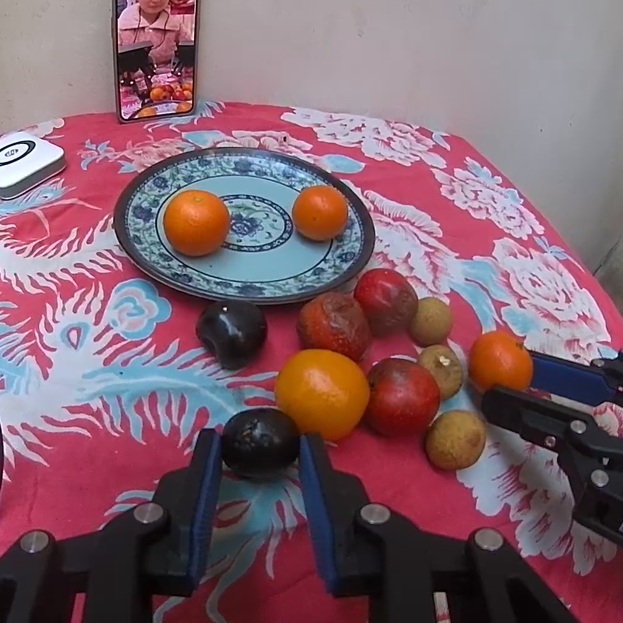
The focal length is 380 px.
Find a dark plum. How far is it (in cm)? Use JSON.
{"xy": [261, 444], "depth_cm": 11.7}
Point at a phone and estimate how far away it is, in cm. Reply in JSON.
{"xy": [156, 39], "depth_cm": 24.2}
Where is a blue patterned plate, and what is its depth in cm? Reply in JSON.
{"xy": [143, 243], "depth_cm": 18.9}
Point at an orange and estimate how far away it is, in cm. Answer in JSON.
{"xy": [498, 361], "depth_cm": 14.2}
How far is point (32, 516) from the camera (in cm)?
11.4
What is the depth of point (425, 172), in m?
0.302
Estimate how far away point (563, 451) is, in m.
0.103
